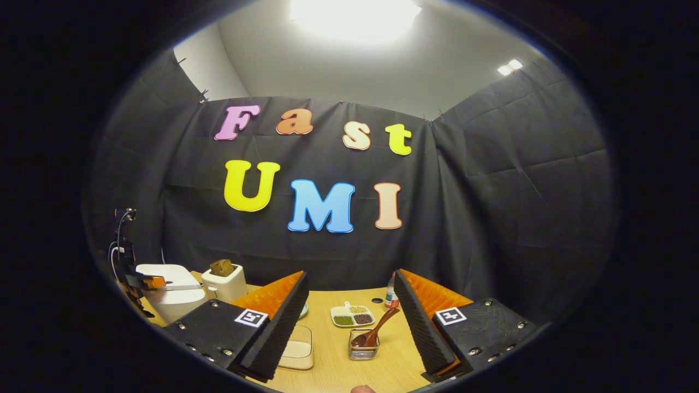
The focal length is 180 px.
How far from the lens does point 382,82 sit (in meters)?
1.850

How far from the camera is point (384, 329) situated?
43.3cm

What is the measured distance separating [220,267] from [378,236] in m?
0.788

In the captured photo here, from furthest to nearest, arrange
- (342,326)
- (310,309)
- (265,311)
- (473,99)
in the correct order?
(473,99) > (310,309) > (342,326) > (265,311)

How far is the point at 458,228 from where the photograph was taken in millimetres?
831

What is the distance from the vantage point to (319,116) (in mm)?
1016

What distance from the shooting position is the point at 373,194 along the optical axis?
98.7 cm

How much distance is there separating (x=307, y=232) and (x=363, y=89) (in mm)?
2331

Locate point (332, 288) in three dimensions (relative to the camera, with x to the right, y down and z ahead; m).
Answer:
(-0.094, 0.539, 0.822)

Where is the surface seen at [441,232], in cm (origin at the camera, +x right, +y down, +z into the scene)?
(53.6, 21.9, 91.6)

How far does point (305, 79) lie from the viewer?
1.923m

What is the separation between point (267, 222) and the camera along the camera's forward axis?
0.821m

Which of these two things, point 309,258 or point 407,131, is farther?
point 407,131

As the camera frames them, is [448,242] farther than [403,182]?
No

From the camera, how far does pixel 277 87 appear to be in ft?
6.684

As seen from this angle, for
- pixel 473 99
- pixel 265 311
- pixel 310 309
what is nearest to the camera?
pixel 265 311

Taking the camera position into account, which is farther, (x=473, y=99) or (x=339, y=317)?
(x=473, y=99)

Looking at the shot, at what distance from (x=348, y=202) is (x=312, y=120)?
0.630m

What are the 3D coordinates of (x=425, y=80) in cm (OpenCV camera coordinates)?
(98.5, -178.0, 163.2)

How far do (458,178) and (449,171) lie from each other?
0.103 m

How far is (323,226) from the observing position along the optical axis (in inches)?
34.75

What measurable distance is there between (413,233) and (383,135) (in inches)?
29.69

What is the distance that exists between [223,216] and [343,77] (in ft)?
7.766
